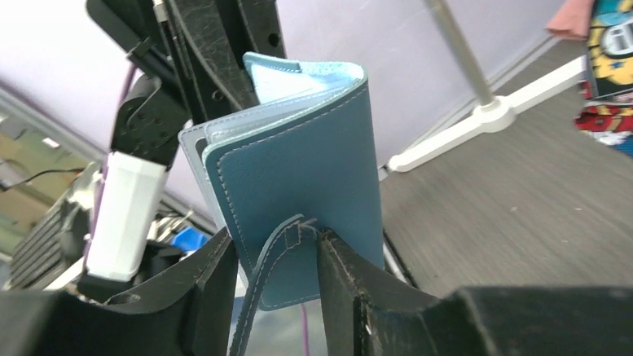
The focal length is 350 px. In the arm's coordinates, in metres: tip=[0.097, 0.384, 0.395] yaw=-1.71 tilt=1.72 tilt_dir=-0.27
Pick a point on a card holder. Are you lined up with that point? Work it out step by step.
Card holder: at (281, 157)
Spot straight below the gripper: below the image
Offset right in the image ≈ 0.032 m
Offset up in the image ≈ -0.011 m, ignoring height (the point only appears above the landing spot because of the viewpoint)
Image right, in the arm's axes = (cos(yaw), sin(yaw)) = (cos(-1.71), sin(-1.71)) = (-0.139, -0.990)
Image up, in the arm's axes = (-sin(yaw), cos(yaw)) = (0.990, -0.139)
Move = offset right × image right + offset up × image up = 0.032 × (-0.139, -0.990) + (-0.011) × (0.990, -0.139) = (-0.015, -0.030) m
Goal = tip + move = (0.097, 0.384) + (-0.015, -0.030) = (0.082, 0.354) m
Length of the move = √((-0.015)² + (-0.030)²) = 0.034 m
Lined up (within 0.02 m)? 0.034 ≥ 0.02, so no
